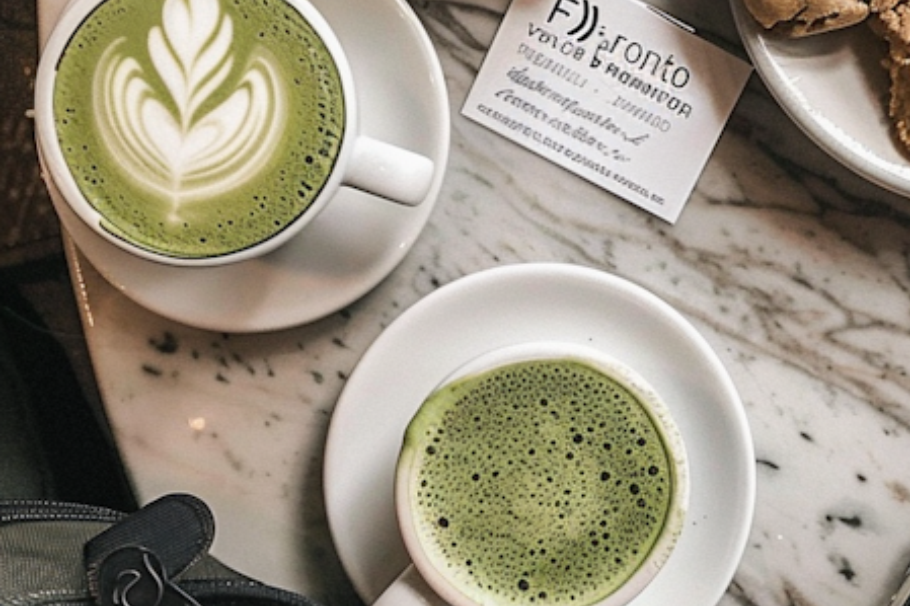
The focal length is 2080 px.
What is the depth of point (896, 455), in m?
0.624
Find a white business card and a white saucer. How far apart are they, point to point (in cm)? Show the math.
White business card: at (607, 88), depth ≈ 61.3 cm
White saucer: at (548, 321), depth ≈ 60.1 cm
Gap in the image plane ≈ 7.1 cm
Depth gap = 61.3 − 60.1 = 1.2 cm
Distance = √(gap in the image plane² + depth gap²) = √(7.1² + 1.2²) = 7.2 cm
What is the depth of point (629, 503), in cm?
57.2
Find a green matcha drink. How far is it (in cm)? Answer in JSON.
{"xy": [197, 112], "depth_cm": 56.3}
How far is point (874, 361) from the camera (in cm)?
62.5
